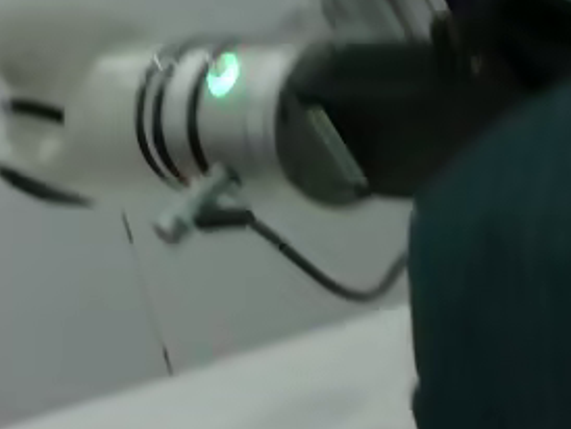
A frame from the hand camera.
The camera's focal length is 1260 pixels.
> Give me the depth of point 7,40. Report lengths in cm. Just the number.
52.4
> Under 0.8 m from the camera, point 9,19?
yes
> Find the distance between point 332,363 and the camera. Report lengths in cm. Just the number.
75.5
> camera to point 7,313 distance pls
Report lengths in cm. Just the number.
150.4
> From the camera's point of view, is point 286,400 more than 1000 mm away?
no
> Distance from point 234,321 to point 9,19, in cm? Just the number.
102.8
